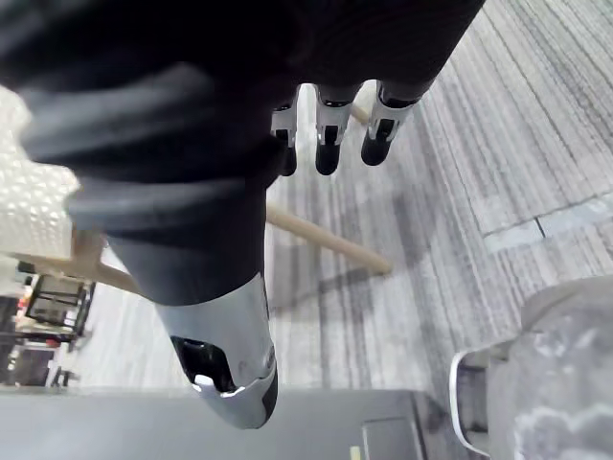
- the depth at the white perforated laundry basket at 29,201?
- Along the camera's viewing axis, the white perforated laundry basket at 29,201 is 29.1 centimetres out.
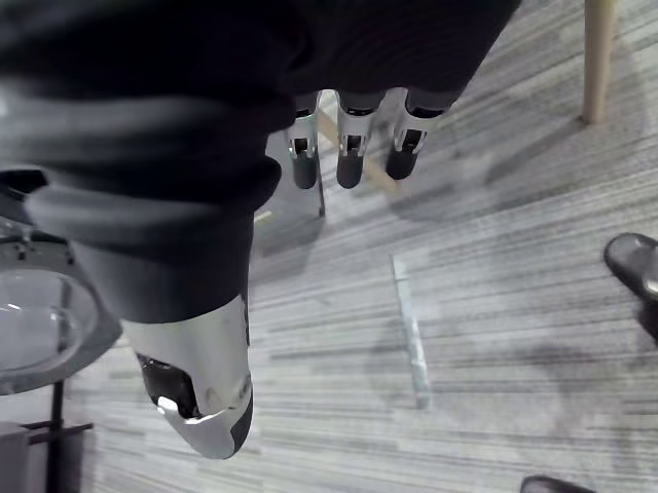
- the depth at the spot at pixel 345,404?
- Along the camera's viewing axis, the spot at pixel 345,404 is 70.5 centimetres out.
